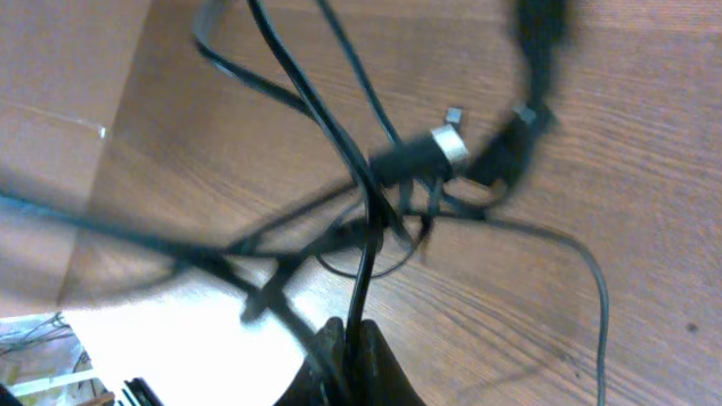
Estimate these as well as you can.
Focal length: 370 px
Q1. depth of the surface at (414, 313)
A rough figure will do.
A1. 34 centimeters

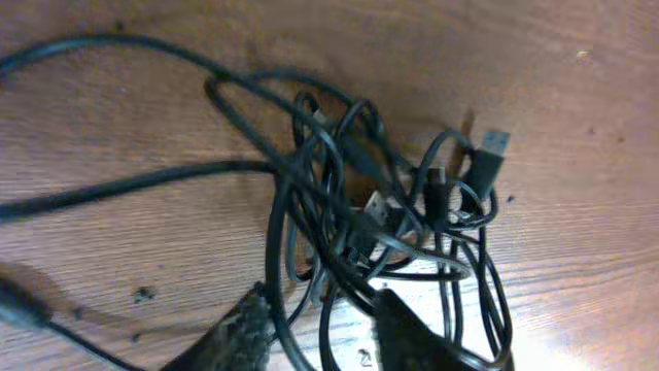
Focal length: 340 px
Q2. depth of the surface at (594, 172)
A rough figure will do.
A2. 24 centimeters

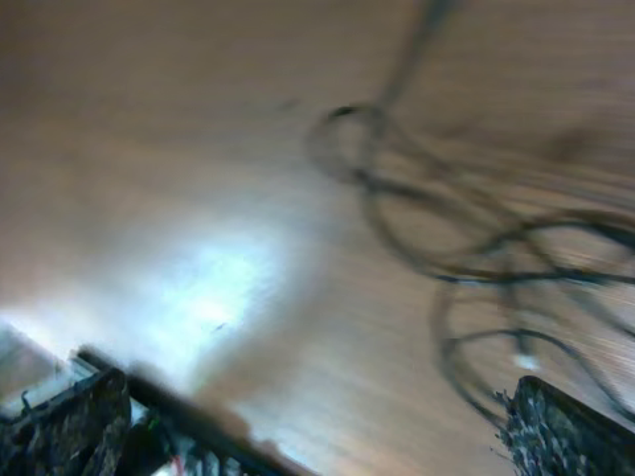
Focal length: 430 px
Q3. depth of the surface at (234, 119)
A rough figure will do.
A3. 37 centimeters

